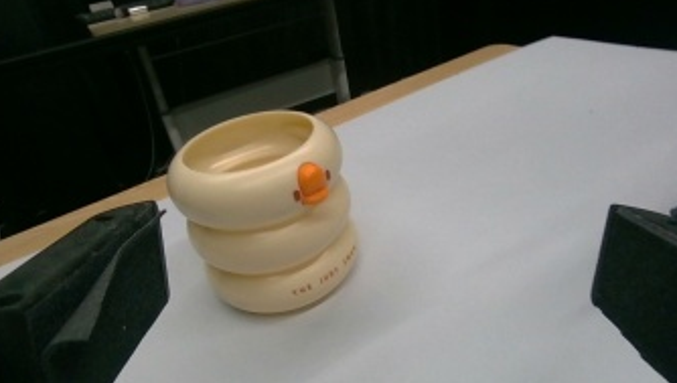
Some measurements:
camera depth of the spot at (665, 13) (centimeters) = 108
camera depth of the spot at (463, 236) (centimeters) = 30
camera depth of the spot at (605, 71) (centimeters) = 51
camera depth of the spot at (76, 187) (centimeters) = 154
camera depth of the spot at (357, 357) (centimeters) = 23
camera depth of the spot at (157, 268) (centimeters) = 8
